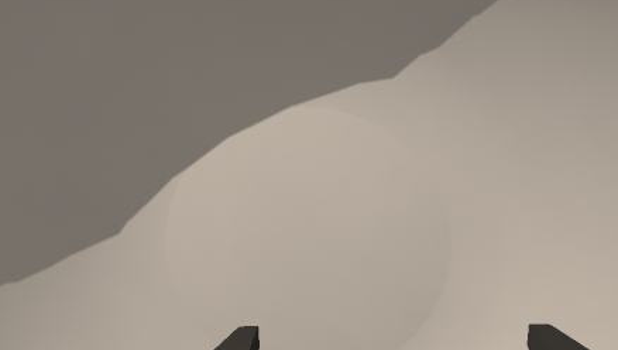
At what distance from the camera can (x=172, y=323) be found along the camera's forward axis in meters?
0.168

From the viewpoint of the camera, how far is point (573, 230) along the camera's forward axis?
0.470 ft

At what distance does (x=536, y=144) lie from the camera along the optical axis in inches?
5.60

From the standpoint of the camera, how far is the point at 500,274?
15.7 cm

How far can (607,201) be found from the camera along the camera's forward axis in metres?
0.135

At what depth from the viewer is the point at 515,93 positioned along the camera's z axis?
139 mm

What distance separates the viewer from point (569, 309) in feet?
0.481

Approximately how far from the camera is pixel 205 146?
158mm
